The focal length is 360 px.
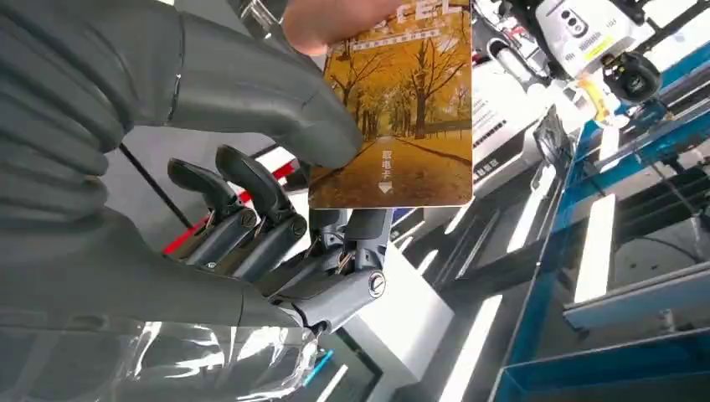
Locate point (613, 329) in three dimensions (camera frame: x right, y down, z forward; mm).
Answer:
(1528, 741, 2123)

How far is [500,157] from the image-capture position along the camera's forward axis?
20.446 ft

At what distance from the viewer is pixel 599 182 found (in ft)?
12.333

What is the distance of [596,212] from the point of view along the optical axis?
121.87 inches

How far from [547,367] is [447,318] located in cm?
190.2

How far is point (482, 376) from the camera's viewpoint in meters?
2.590

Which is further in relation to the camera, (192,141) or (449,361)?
(449,361)

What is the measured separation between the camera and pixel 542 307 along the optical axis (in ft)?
8.641

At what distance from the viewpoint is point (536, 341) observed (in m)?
2.415

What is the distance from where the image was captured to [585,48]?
156.1cm

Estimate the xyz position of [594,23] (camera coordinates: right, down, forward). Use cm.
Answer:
(100.8, -76.7, 150.8)

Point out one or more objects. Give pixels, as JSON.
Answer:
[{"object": "card", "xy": [410, 110]}]

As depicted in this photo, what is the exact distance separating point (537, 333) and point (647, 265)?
38.16 inches

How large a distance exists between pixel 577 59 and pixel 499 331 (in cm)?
211.5

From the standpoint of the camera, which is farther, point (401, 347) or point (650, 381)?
point (401, 347)

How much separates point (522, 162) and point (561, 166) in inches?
57.44

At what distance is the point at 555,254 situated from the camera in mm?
3073

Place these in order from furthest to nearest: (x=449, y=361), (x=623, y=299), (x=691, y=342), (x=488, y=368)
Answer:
(x=449, y=361) > (x=488, y=368) > (x=623, y=299) > (x=691, y=342)
